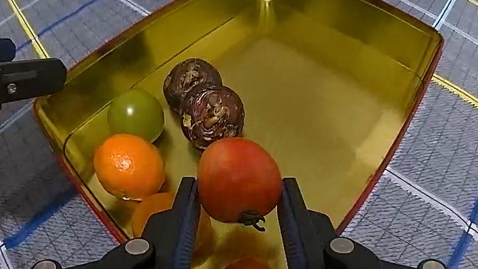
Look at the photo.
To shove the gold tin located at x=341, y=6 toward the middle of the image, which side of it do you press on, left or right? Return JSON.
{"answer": "right"}
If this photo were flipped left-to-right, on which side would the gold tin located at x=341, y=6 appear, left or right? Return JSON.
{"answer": "left"}
